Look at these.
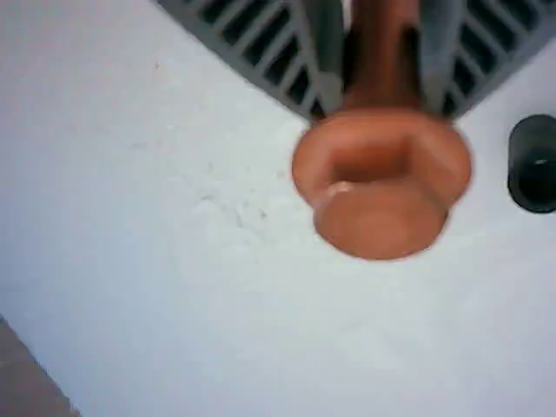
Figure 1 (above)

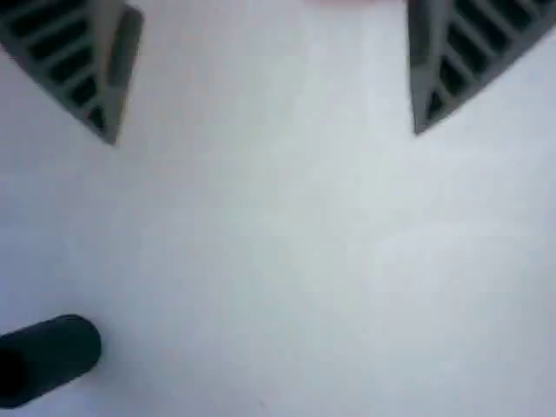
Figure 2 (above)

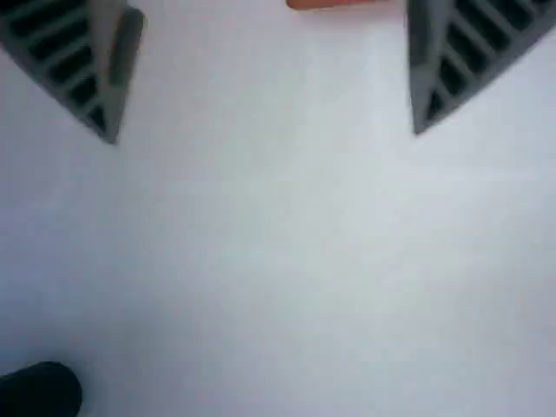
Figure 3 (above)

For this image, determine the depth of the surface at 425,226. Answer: Depth: 221 millimetres.
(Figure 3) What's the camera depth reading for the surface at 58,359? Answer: It's 198 millimetres away.
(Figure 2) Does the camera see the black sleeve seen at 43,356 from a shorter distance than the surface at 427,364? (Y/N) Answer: Y.
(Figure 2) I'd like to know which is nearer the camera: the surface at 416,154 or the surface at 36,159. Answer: The surface at 36,159 is closer to the camera.
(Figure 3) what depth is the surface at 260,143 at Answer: 204 millimetres from the camera.
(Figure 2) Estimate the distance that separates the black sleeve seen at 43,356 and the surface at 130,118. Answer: Approximately 123 millimetres.
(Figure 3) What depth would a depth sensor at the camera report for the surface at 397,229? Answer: I'd say 219 millimetres.
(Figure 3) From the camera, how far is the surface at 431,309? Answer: 225 millimetres, roughly.
